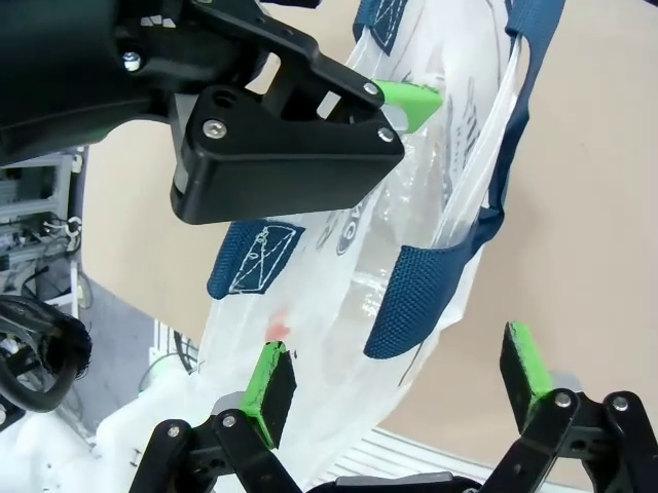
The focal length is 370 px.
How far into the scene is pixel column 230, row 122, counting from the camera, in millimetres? 93 millimetres.
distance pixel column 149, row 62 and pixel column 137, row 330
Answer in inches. 84.7 inches.
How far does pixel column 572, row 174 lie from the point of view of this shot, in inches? 12.3 inches.
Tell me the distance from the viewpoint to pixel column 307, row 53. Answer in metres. 0.109 metres.
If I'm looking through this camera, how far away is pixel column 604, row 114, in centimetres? 29.0 centimetres.
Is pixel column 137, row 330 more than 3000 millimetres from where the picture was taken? No.
